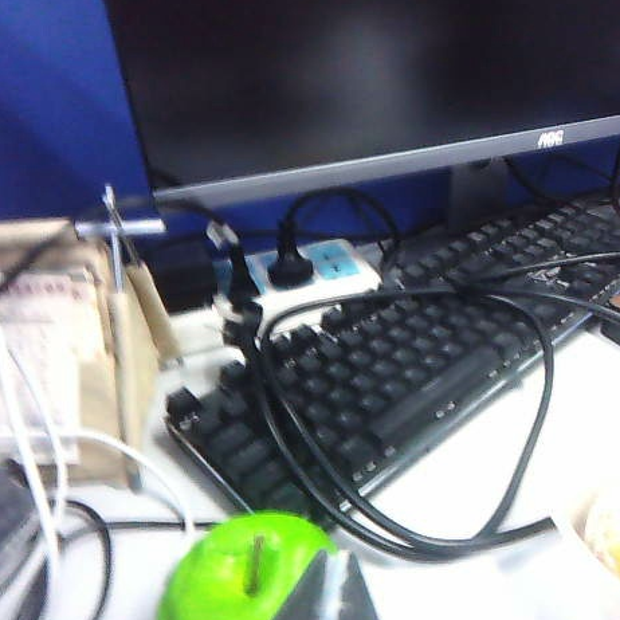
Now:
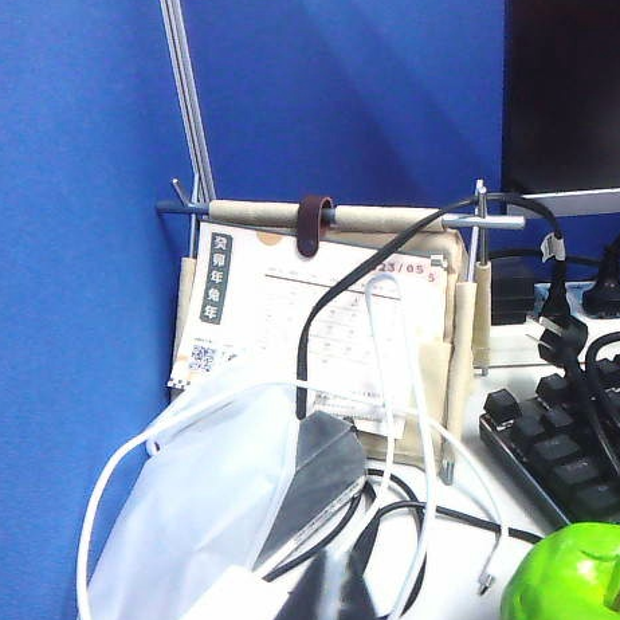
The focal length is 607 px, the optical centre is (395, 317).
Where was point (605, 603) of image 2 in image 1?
[244, 589]
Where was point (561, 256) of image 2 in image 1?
[233, 239]
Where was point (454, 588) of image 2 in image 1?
[140, 598]
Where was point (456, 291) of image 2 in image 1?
[109, 303]
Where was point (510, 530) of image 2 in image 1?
[195, 524]
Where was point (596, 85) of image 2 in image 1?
[220, 77]
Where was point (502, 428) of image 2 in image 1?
[185, 427]
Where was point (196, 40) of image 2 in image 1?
out of view
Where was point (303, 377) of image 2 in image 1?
out of view
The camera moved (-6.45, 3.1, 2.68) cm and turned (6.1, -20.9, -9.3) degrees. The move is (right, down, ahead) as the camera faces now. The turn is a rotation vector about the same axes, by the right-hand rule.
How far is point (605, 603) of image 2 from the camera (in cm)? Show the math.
Same point in image 1: (244, 589)
Lens distortion: small
With the camera's turn undone = (244, 589) rotated by (-6.1, 20.9, 9.3) degrees = (418, 648)
Parallax in x = 418 - 605 = -187 px
Pixels from centre = 418 - 395 = 23 px
Depth = (focal length · move right - pixels from centre · move ahead) / parallax = (607 · (-6.45) - 23 · 2.68) / (-187) = (-3915.15 - 61.64) / (-187) = -3976.79 / (-187) = 21.3 cm
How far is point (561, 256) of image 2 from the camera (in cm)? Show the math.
Same point in image 1: (233, 239)
Lens distortion: small
With the camera's turn undone = (233, 239) rotated by (-6.1, 20.9, 9.3) degrees = (467, 299)
Parallax in x = 467 - 561 = -94 px
Pixels from centre = 467 - 395 = 72 px
Depth = (focal length · move right - pixels from centre · move ahead) / parallax = (607 · (-6.45) - 72 · 2.68) / (-94) = (-3915.15 - 192.96) / (-94) = -4108.11 / (-94) = 43.7 cm
